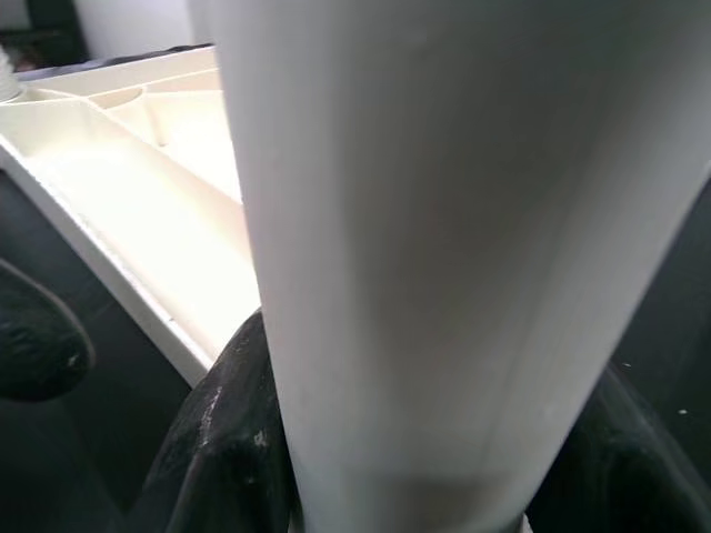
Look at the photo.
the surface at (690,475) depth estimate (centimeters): 5.5
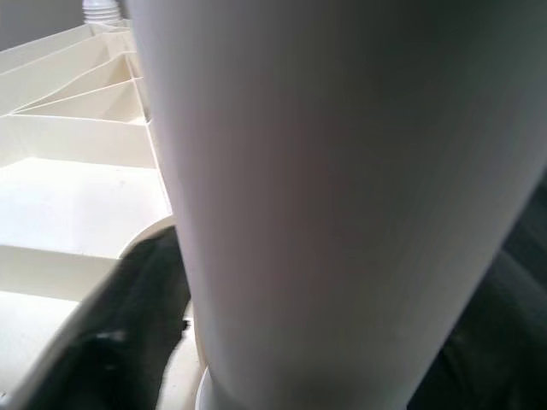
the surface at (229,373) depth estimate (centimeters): 6.5
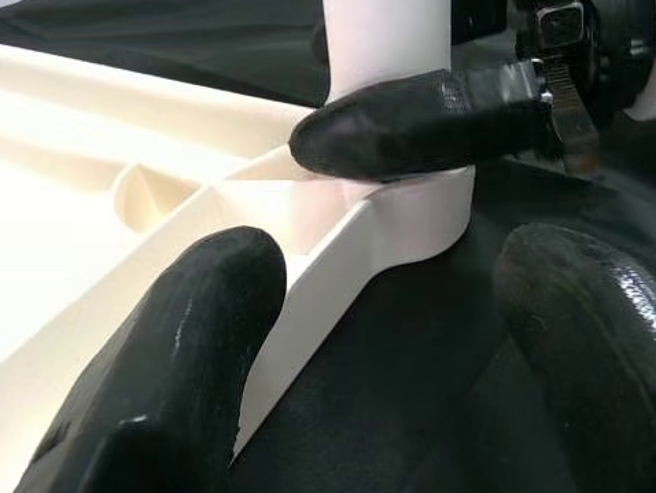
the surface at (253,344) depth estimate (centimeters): 8.5
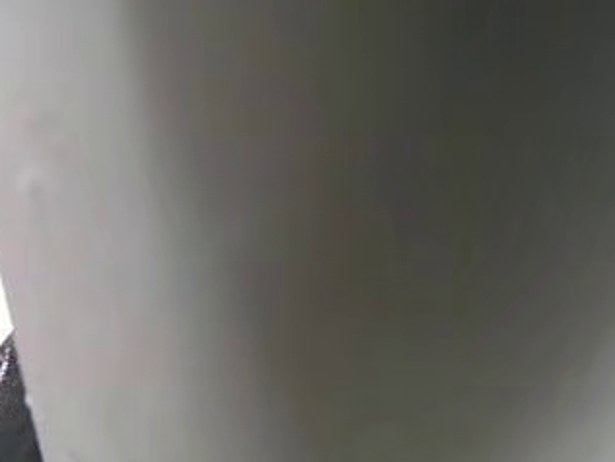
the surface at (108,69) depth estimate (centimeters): 4.2
